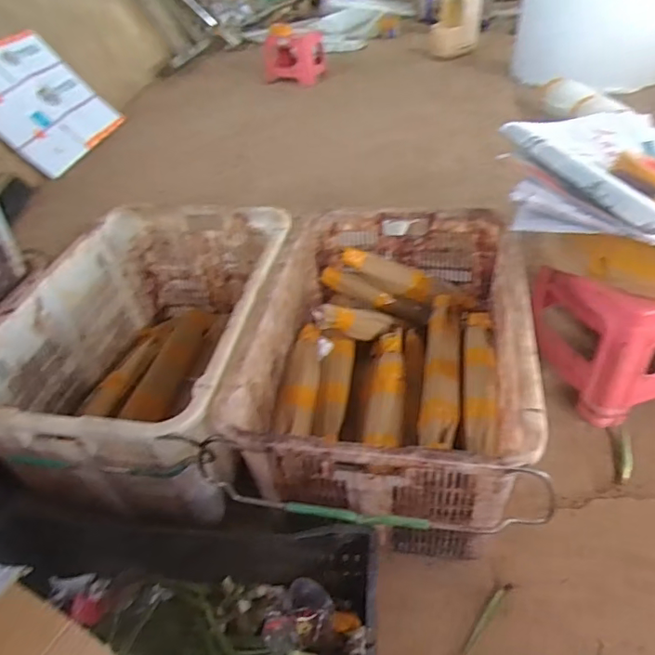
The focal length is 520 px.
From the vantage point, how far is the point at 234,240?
1283 mm

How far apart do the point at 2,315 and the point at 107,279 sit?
29.2 centimetres

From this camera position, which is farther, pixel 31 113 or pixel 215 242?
pixel 31 113

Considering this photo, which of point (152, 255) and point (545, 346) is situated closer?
point (545, 346)

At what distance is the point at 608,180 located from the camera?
0.86 meters

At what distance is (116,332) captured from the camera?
123.1 cm

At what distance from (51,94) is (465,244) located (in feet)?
5.96

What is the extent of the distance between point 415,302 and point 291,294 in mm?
317

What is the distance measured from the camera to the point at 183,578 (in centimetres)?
87.3

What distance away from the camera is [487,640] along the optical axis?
81.4 centimetres

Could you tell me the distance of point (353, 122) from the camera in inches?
102.95

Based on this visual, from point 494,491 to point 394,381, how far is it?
0.31 meters

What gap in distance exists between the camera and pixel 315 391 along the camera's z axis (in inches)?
40.28

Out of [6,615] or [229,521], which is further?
[229,521]

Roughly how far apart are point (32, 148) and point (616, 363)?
2.08 meters

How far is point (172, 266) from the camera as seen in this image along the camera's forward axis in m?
1.38

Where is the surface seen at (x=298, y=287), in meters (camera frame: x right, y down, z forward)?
(-0.060, -0.084, 1.108)

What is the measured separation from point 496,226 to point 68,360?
37.32 inches

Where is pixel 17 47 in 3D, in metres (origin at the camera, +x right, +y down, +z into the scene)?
(-1.194, -1.076, 2.063)

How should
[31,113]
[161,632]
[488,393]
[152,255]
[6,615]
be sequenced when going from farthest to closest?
[31,113] → [152,255] → [488,393] → [161,632] → [6,615]

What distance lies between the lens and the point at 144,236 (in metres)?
1.30

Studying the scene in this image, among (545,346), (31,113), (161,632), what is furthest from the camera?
(31,113)

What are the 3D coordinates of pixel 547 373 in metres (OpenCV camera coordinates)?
(0.516, 0.109, 1.203)
